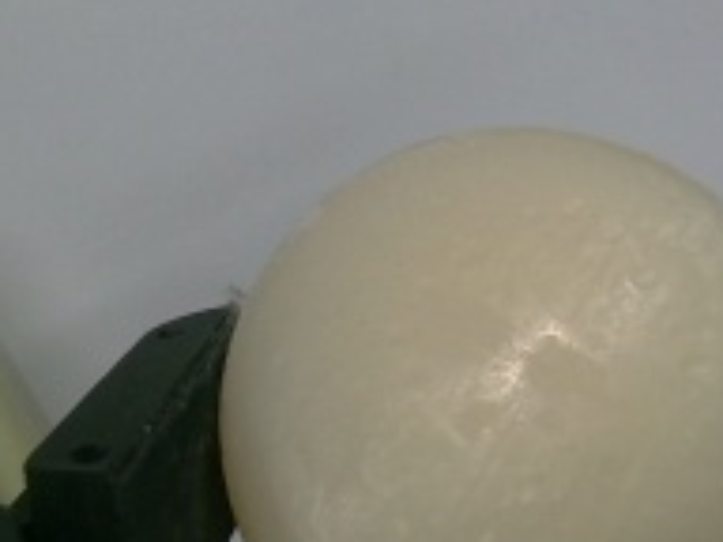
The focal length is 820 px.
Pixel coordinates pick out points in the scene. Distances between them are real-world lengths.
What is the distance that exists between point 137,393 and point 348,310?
0.022 m

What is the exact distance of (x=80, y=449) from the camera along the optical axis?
7.0 cm

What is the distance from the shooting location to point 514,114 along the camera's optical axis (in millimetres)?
228

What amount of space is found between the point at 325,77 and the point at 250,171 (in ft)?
0.129

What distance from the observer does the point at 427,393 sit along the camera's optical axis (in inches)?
2.79

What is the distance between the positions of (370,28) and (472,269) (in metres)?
0.187

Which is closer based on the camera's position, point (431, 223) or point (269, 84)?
point (431, 223)

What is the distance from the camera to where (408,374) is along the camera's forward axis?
0.072 m

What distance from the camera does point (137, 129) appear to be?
0.747 feet

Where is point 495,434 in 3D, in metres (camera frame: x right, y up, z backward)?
(0.011, -0.014, -0.068)

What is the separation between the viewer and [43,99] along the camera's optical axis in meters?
0.234

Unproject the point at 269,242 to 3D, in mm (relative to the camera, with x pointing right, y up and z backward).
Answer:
(-22, 7, -206)

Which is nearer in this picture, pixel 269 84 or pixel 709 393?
pixel 709 393

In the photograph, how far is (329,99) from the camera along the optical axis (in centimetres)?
23.2

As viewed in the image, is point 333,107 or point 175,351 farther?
point 333,107

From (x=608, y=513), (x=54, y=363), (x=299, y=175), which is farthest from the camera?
(x=299, y=175)

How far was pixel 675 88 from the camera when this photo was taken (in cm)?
23.2

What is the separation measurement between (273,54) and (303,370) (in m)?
0.183

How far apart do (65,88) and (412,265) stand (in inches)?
7.41

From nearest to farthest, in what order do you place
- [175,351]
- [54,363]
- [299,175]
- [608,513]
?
1. [608,513]
2. [175,351]
3. [54,363]
4. [299,175]

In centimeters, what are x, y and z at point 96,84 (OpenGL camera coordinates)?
(-7.4, 5.2, -23.7)

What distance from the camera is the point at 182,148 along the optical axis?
0.733 feet

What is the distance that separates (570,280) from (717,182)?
161 mm
